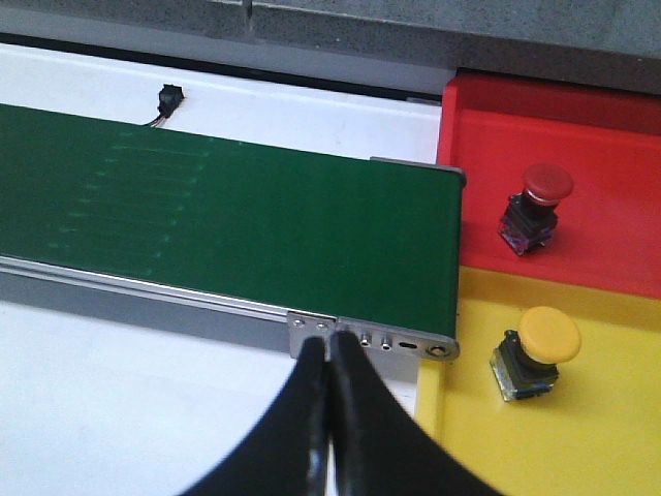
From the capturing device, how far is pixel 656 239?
458 millimetres

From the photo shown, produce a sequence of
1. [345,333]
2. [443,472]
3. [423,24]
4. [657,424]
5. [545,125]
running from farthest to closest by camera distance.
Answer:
[545,125], [423,24], [657,424], [345,333], [443,472]

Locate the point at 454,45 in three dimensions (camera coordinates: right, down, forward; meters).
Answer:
(0.125, -0.186, 0.501)

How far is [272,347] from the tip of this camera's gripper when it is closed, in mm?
286

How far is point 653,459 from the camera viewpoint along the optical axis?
0.344 meters

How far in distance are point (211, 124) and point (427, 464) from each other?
521 mm

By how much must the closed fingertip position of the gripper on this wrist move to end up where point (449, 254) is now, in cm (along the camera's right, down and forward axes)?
(8.5, -1.9, 24.8)

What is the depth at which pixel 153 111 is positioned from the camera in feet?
1.826

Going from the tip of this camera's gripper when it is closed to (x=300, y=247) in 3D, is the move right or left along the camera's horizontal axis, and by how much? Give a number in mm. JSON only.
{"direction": "left", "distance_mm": 23}

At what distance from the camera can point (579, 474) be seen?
0.339 m

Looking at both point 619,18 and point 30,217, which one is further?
point 619,18

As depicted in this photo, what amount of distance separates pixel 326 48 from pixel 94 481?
1.419 feet

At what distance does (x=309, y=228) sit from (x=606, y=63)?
13.25 inches

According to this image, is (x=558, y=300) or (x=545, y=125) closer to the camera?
(x=558, y=300)

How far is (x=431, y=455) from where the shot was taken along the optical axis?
6.9 centimetres

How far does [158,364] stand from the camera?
383 millimetres

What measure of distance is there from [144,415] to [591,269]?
37.5cm

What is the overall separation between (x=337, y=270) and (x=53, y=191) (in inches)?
8.93

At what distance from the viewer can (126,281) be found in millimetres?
348

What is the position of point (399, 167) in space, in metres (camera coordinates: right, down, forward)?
(0.058, -0.055, 0.412)

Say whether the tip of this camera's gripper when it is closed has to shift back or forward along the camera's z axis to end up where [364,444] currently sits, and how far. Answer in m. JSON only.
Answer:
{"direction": "back", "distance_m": 0.044}

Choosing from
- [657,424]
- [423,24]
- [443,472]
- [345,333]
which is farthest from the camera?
[423,24]

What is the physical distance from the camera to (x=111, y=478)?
0.335m

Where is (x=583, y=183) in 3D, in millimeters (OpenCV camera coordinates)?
(249, -51, 500)

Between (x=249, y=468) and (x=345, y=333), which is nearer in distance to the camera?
(x=249, y=468)

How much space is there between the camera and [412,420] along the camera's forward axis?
0.260 feet

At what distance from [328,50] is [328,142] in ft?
0.314
